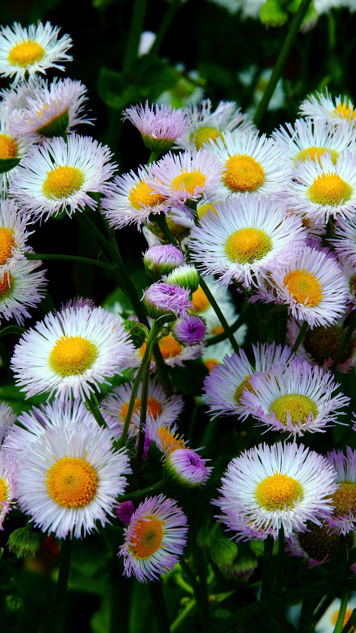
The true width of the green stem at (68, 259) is 0.1 centimetres.
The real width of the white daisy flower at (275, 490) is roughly 2.2 centimetres.
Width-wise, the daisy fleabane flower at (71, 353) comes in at 2.3 centimetres.
